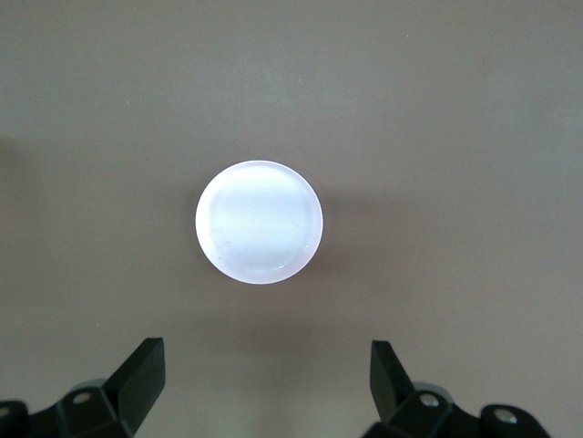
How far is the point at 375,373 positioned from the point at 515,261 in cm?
52.5

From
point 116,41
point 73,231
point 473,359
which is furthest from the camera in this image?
point 473,359

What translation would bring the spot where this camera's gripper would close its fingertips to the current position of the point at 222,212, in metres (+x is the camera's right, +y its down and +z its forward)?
(-0.095, -0.072, 0.361)

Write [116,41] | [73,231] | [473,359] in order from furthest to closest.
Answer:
[473,359] > [73,231] > [116,41]

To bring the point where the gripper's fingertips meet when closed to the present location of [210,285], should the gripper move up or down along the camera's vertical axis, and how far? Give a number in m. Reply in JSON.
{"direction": "down", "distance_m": 0.041}

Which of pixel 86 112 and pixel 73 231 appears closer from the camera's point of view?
pixel 86 112

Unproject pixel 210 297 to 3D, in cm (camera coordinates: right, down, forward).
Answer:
(-13.1, 12.2, 55.7)

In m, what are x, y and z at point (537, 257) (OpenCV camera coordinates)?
(0.390, 0.059, 0.558)

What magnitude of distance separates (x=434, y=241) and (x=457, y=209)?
6.0cm

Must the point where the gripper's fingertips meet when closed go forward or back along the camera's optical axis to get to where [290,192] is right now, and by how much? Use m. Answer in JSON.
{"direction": "forward", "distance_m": 0.357}

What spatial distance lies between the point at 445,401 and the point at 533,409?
69.0 centimetres

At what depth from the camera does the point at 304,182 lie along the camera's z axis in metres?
0.504

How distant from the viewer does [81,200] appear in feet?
1.699

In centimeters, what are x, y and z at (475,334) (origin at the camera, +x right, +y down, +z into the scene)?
(30.2, 18.9, 58.3)

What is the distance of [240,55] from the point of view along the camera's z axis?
0.482 meters

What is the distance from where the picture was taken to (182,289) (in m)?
0.552

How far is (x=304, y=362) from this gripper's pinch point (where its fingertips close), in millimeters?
458

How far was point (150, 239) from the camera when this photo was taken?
53.4 centimetres

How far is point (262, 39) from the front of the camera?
1.570 feet

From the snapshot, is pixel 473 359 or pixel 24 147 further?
pixel 473 359

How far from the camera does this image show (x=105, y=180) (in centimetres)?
51.3

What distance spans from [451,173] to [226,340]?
438mm

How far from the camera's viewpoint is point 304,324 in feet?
1.872

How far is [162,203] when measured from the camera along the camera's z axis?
523 mm

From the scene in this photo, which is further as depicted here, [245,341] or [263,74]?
[245,341]

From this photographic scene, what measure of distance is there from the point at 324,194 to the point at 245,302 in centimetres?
21.1

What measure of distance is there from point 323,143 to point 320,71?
0.324ft
